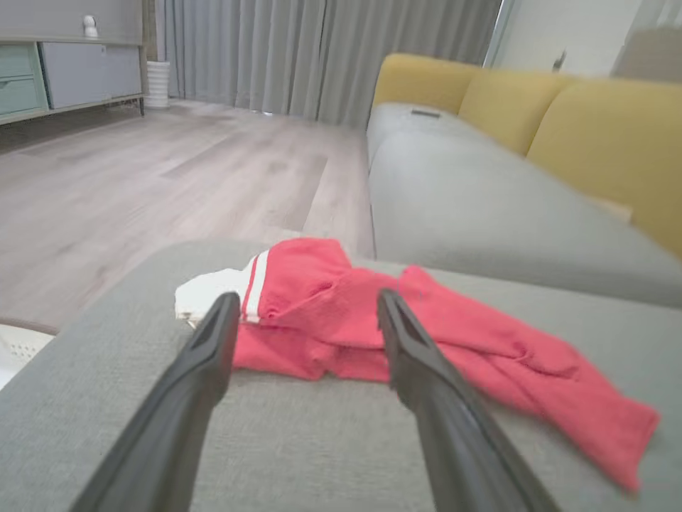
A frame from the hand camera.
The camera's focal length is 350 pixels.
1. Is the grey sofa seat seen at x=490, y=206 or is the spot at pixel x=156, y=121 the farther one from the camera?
spot at pixel x=156, y=121
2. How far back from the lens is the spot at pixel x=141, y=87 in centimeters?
244.4
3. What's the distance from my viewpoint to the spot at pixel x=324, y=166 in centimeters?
213.7
